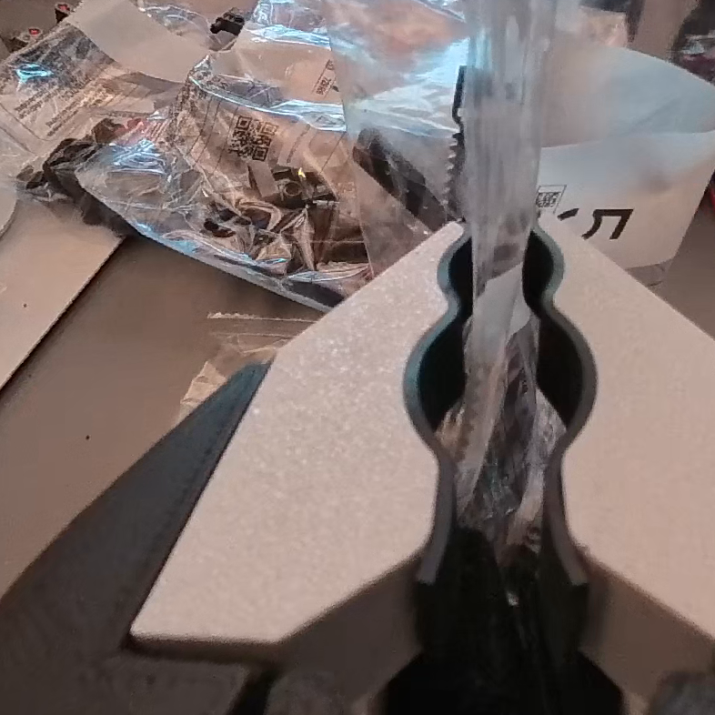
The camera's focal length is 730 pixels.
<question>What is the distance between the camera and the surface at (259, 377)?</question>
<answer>9.7 cm</answer>
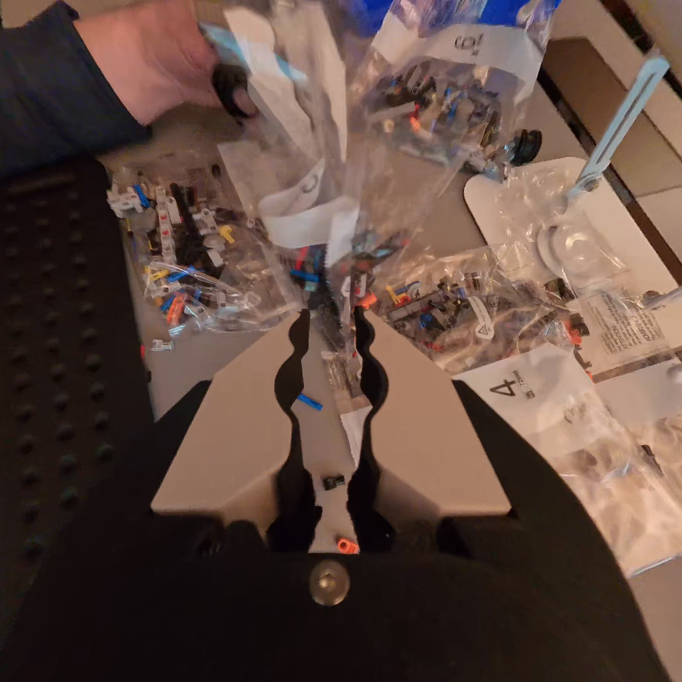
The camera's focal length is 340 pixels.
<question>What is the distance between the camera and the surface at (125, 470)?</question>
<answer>6.8 cm</answer>
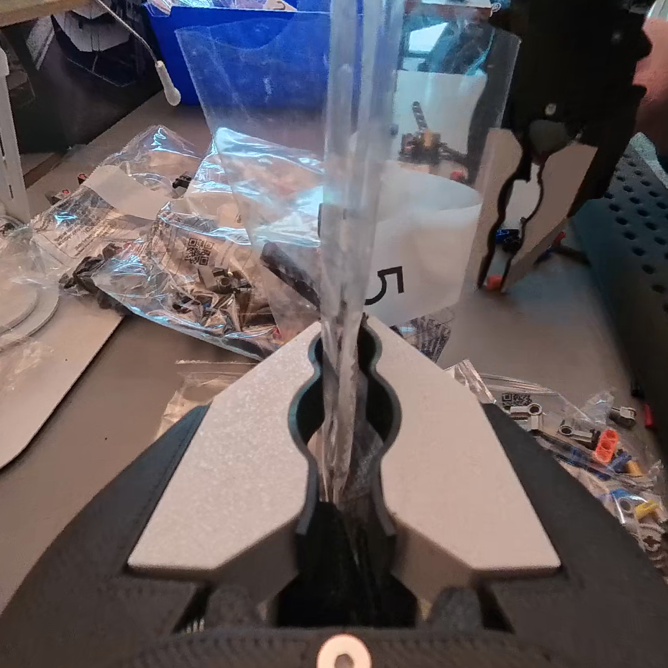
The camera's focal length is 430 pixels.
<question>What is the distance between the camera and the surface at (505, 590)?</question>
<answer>5.7 cm</answer>
